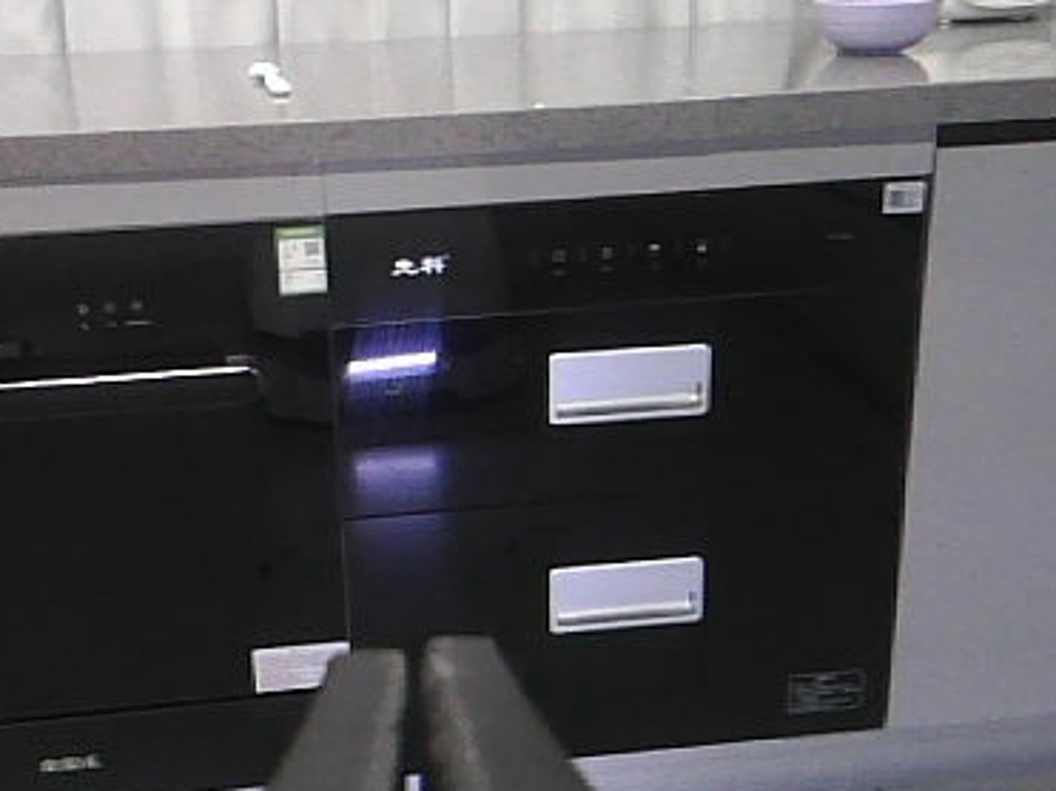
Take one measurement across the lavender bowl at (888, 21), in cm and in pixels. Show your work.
Physical span ≈ 11.5 cm
Endpoints: (821, 21), (937, 21)
Apparent span = 937 − 821 = 116 px
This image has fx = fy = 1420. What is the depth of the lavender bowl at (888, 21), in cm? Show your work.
Depth = focal length × physical span / apparent span = 1420 × 11.5 / 116 = 140.8 cm
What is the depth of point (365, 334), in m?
1.350
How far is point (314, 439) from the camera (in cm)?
138.2
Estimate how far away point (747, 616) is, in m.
1.519
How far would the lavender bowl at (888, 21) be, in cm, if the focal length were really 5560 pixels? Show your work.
Depth = focal length × physical span / apparent span = 5560 × 11.5 / 116 = 551.2 cm
